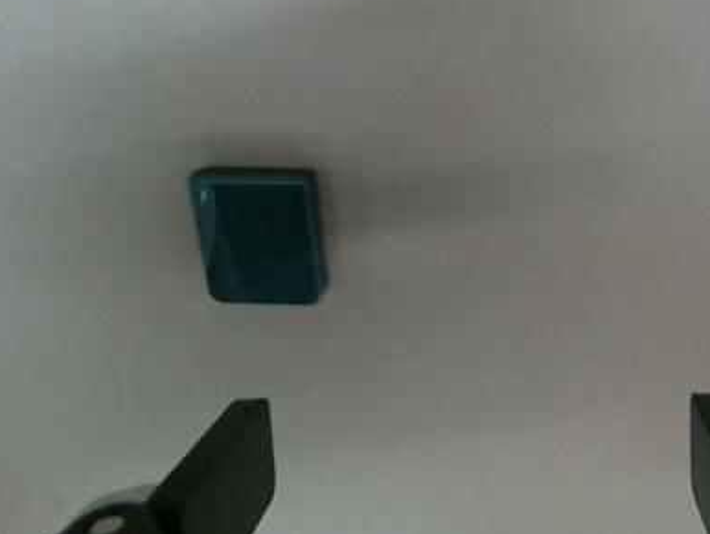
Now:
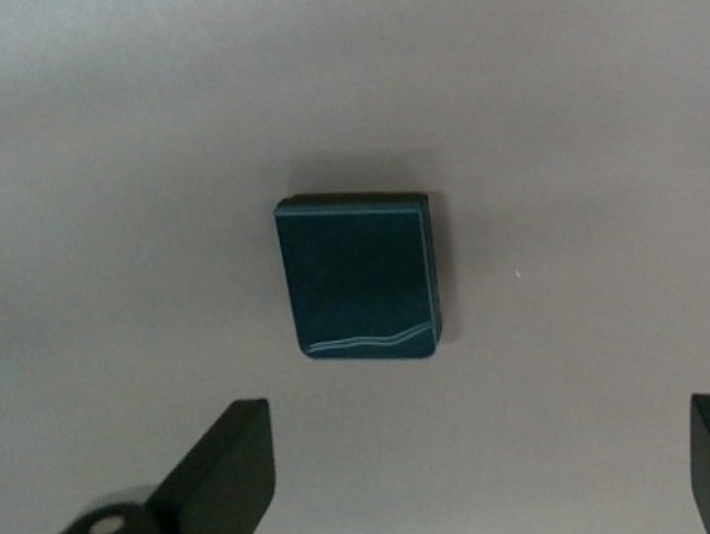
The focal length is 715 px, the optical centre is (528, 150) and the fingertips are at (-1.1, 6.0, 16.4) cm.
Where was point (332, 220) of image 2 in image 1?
[238, 188]
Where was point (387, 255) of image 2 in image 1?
[282, 219]
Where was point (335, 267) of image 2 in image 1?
[241, 229]
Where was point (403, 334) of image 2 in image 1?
[295, 285]
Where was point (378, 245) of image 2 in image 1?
[273, 210]
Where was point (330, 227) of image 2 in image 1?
[236, 194]
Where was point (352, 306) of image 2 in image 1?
[255, 261]
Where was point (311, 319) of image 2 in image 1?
[223, 271]
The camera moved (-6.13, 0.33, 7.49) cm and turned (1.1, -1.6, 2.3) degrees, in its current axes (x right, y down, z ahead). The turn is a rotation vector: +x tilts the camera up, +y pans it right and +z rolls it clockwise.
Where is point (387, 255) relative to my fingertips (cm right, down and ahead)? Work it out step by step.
Match in image 1: (282, 219)
Lens distortion: small
With the camera's turn undone = (282, 219) rotated by (-1.1, 1.6, -2.3) degrees = (307, 242)
Shift in x = 307 - 387 = -80 px
Pixels from centre = 307 - 528 = -221 px
Depth = (focal length · move right - pixels from centre · move ahead) / shift = (715 · (-6.13) - (-221) · 7.49) / (-80) = (-4382.95 - (-1655.29)) / (-80) = -2727.66 / (-80) = 34.1 cm
Right of the camera = (x - centre x) · depth / focal length = (387 - 528) · 34.1 / 715 = -6.7 cm
Down from the camera = (y - centre y) · depth / focal length = (255 - 150) · 34.1 / 715 = 5.0 cm
From the fingertips = (right, down, depth) - fingertips = (-6.7, 5.0, 34.1) - (-1.1, 6.0, 16.4) = (-5.6, -1.0, 17.7) cm
If I closed now, would that point be between the fingertips? no
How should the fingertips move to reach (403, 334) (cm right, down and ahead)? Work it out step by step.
Match in image 1: (295, 285)
Lens distortion: small
With the camera's turn undone = (295, 285) rotated by (-1.1, 1.6, -2.3) degrees = (322, 307)
Shift in x = 322 - 403 = -81 px
Pixels from centre = 322 - 528 = -206 px
Depth = (focal length · move right - pixels from centre · move ahead) / shift = (715 · (-6.13) - (-206) · 7.49) / (-81) = (-4382.95 - (-1542.94)) / (-81) = -2840.01 / (-81) = 35.1 cm
Right of the camera = (x - centre x) · depth / focal length = (403 - 528) · 35.1 / 715 = -6.1 cm
Down from the camera = (y - centre y) · depth / focal length = (334 - 150) · 35.1 / 715 = 9.0 cm
From the fingertips = (right, down, depth) - fingertips = (-6.1, 9.0, 35.1) - (-1.1, 6.0, 16.4) = (-5.0, 3.0, 18.7) cm
If I closed now, would that point be between the fingertips? no
